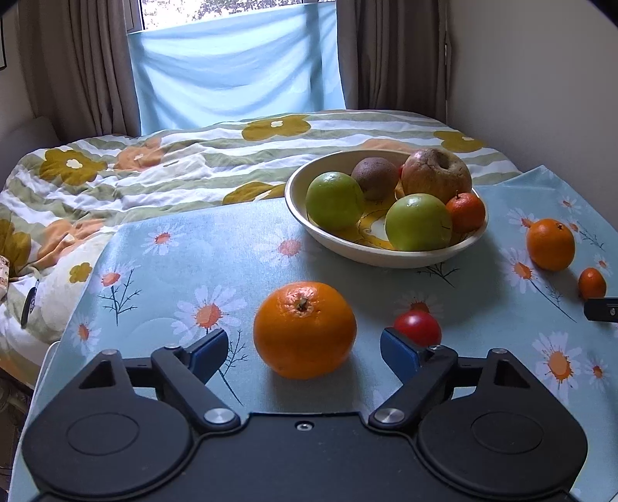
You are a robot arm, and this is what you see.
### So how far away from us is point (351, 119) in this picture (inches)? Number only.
41.2

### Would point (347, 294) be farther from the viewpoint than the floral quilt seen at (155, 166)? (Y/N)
N

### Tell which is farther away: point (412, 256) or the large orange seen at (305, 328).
point (412, 256)

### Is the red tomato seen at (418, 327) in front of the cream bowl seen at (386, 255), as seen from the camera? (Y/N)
Y

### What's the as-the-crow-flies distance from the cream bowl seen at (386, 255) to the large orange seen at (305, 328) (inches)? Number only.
3.4

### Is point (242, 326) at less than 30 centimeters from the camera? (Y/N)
Y

